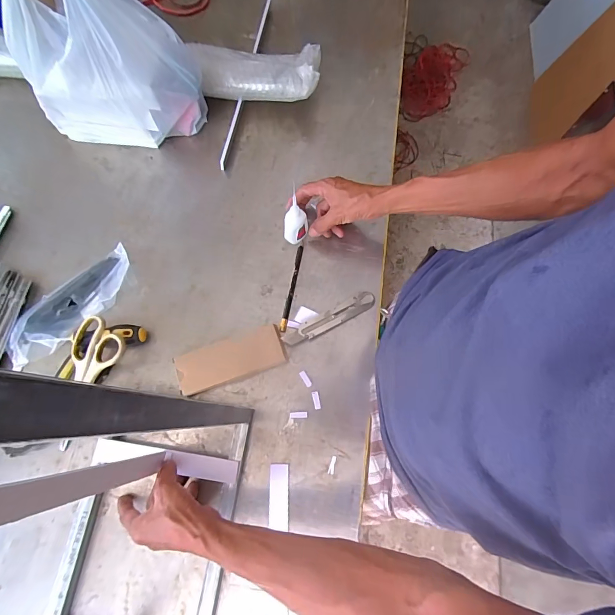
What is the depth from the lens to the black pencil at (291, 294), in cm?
58.6
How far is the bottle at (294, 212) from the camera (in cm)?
56.9
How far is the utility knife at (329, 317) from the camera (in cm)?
56.9
